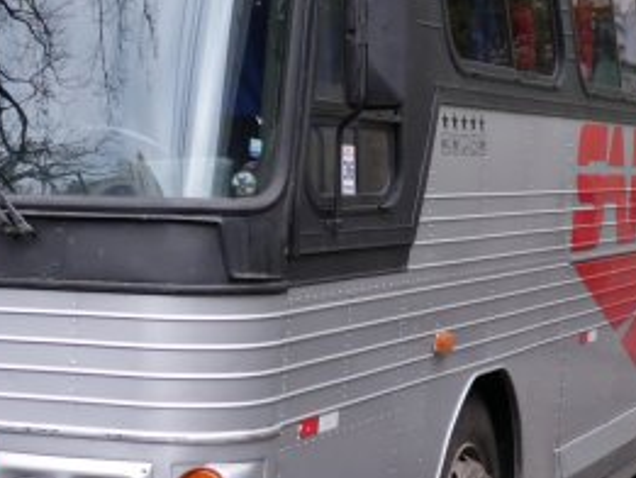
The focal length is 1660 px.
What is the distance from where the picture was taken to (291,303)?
4.93 metres

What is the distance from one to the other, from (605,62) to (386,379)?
3303mm

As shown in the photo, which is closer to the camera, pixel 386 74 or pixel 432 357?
pixel 386 74

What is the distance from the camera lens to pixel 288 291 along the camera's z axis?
4874 mm

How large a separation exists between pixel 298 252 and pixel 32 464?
1.00m

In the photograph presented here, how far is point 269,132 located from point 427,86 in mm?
1413

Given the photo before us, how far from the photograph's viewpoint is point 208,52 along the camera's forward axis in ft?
15.6

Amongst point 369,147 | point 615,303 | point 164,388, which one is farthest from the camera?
point 615,303

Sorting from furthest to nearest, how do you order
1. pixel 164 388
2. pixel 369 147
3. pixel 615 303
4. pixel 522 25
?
pixel 615 303 → pixel 522 25 → pixel 369 147 → pixel 164 388

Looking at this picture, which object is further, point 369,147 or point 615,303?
point 615,303

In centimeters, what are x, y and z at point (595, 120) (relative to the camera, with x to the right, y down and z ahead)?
(135, -58, 827)

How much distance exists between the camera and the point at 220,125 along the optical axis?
472 centimetres

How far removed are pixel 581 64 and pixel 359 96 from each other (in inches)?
125

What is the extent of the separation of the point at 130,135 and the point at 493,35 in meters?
2.58

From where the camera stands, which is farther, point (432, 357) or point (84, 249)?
point (432, 357)

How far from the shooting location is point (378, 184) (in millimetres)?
5636

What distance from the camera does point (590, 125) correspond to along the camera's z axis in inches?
322

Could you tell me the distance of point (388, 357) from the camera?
580cm

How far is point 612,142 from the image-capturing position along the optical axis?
8578 mm

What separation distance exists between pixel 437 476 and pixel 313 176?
171 centimetres

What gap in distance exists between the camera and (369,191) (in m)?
5.54

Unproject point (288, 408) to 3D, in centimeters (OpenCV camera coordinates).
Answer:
(-9, 50, 494)

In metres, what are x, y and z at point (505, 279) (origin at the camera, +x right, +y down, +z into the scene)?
(0.78, 0.17, 7.05)
